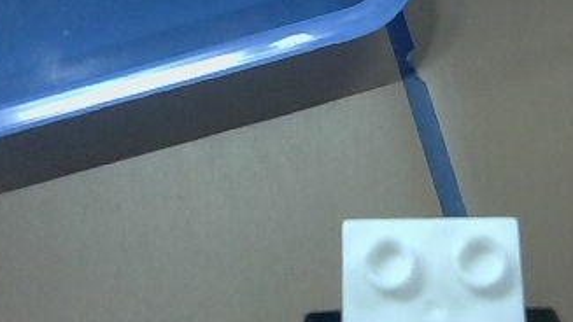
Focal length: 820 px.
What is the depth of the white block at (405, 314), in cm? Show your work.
Actual size ≈ 3.1 cm
Endpoints: (342, 314), (523, 314)
Size in the image = 523 − 342 = 181 px
Depth = focal length × actual size ÷ size in the image = 820 × 3.1 ÷ 181 = 14.0 cm
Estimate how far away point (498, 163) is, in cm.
34.9
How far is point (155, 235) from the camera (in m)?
0.352
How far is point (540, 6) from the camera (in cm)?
37.5
